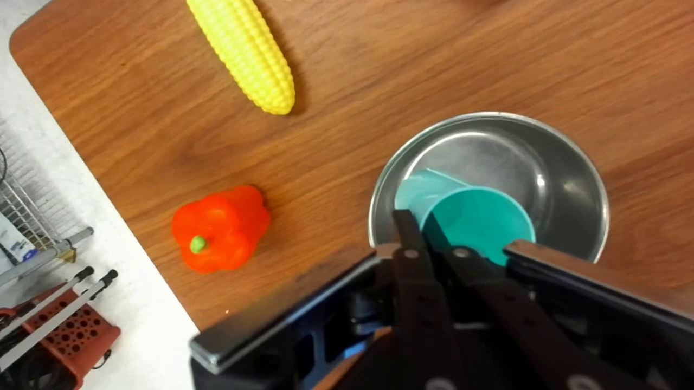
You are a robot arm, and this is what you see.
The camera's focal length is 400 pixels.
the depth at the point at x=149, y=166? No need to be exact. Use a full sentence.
From the lens, the point at x=149, y=166 is about 280 mm away.
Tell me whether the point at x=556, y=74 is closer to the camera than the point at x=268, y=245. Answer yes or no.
Yes
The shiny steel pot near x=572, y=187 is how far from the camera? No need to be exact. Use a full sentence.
The distance between the lens and the shiny steel pot near x=572, y=187 is 212 mm.
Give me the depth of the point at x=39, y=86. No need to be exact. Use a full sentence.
Looking through the camera, the point at x=39, y=86 is about 273 mm away.
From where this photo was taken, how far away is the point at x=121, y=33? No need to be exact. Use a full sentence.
The camera sees the point at x=121, y=33 at a depth of 253 mm.
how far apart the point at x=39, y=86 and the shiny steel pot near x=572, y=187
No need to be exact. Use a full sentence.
distance from the point at x=39, y=86 to the shiny steel pot near x=572, y=187 is roughly 345 mm
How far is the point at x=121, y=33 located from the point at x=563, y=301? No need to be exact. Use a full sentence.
The segment joining the point at x=121, y=33 and the point at x=563, y=301 has a length of 283 mm.
